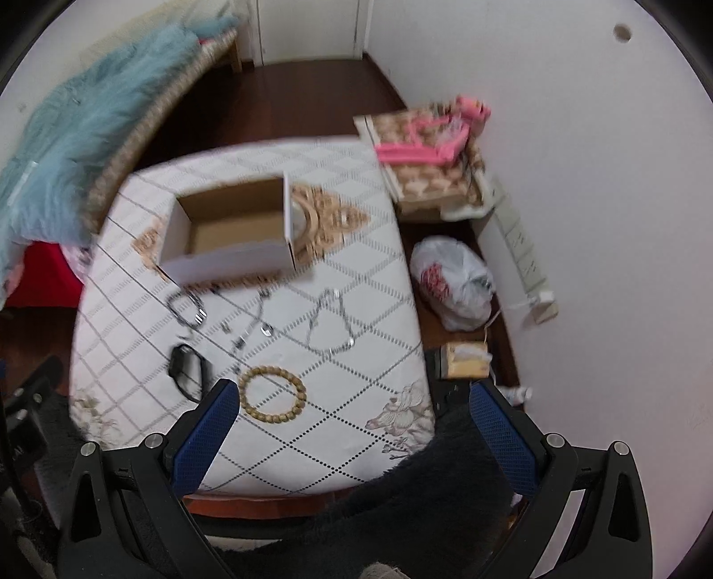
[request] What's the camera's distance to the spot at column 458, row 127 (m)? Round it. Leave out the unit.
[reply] 0.69
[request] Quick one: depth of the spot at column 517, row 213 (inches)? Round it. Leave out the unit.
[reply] 25
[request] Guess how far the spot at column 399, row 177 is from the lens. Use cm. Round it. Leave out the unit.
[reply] 78
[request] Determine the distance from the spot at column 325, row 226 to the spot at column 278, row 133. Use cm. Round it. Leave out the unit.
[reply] 113
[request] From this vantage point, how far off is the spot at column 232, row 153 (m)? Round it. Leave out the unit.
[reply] 0.46
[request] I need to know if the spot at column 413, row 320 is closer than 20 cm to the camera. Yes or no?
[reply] no
